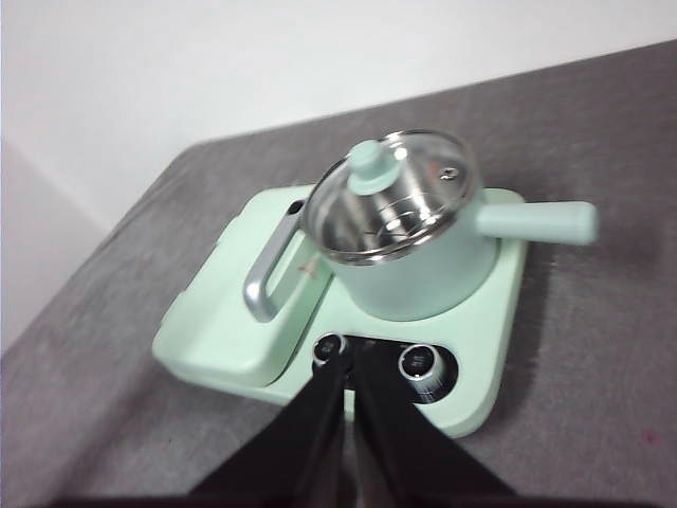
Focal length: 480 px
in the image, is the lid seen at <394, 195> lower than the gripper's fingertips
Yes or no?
No.

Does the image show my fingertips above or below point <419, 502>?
In the image, the fingertips are above point <419, 502>.

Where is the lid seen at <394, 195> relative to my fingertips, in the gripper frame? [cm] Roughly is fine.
The fingertips will meet the lid seen at <394, 195> after a gripper-frame move of 4 centimeters to the right, 3 centimeters down and 28 centimeters forward.

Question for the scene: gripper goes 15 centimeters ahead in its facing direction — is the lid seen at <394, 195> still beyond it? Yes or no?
Yes

